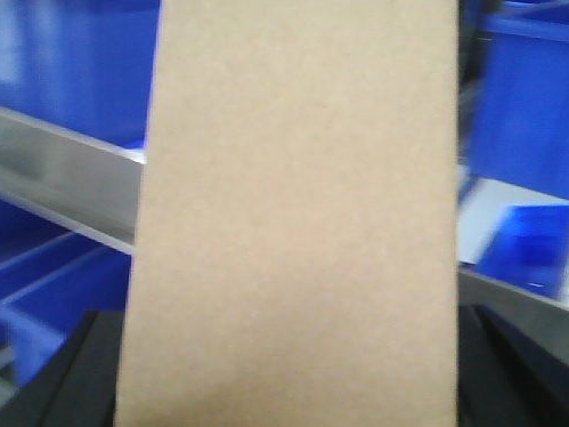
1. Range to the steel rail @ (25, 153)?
It's roughly 0.618 meters from the lens.
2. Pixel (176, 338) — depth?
The depth is 0.082 meters.
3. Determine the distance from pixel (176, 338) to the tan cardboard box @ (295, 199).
I get 0.026 meters.
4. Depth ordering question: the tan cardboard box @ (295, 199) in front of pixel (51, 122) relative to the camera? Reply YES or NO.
YES
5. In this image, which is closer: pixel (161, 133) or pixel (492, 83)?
Pixel (161, 133).
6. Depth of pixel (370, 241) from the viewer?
0.083 meters from the camera.
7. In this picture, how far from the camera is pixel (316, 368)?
Maybe 0.083 meters.
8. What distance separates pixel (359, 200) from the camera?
I'd estimate 0.082 meters.
